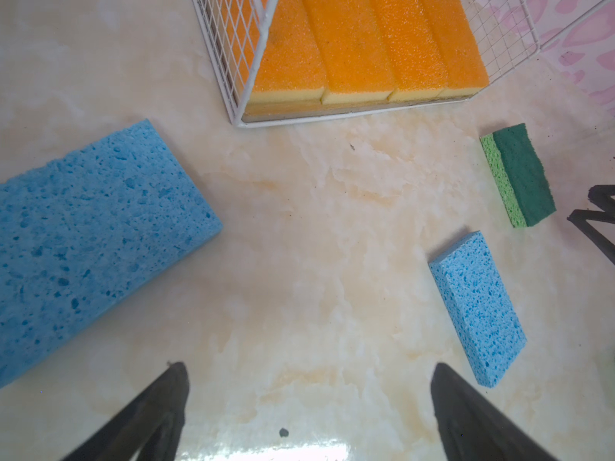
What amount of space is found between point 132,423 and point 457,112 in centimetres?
38.6

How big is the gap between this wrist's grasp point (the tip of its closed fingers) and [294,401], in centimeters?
10.1

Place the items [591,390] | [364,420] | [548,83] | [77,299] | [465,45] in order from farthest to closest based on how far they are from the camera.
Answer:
1. [548,83]
2. [591,390]
3. [465,45]
4. [364,420]
5. [77,299]

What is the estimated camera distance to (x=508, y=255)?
0.31m

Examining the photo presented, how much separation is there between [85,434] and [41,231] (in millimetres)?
99

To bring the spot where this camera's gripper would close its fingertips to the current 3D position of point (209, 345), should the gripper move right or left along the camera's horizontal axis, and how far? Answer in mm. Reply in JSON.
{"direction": "left", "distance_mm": 61}

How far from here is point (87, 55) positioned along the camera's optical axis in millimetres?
163

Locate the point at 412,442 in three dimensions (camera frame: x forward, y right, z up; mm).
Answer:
(208, 85, -160)

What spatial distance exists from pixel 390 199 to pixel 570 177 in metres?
0.39

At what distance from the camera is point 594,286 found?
14.83 inches

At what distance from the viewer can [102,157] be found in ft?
0.47

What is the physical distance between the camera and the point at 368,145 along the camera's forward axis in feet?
0.81

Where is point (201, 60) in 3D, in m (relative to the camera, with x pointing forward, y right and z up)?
(0.194, -0.080, 0.119)

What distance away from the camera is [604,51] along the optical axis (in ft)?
1.53

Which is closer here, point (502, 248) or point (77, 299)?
point (77, 299)

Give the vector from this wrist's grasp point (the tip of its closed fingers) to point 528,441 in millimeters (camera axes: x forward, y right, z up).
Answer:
(-34, 53, 5)

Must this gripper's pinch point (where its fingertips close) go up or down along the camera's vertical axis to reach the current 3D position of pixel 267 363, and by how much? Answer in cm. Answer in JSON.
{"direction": "down", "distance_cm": 3.3}

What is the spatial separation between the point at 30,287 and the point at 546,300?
47.7 cm

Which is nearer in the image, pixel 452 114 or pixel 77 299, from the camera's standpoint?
pixel 77 299

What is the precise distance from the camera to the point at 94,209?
13.7 cm

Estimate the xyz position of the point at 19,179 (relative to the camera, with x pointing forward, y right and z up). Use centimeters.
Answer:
(12.7, -14.2, 2.4)

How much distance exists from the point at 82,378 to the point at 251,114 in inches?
7.00

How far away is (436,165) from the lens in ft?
0.93

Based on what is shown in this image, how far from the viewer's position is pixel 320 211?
212 millimetres

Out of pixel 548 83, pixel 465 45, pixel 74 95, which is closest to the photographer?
pixel 74 95

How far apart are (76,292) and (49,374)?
0.04m

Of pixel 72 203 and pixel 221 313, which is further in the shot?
pixel 221 313
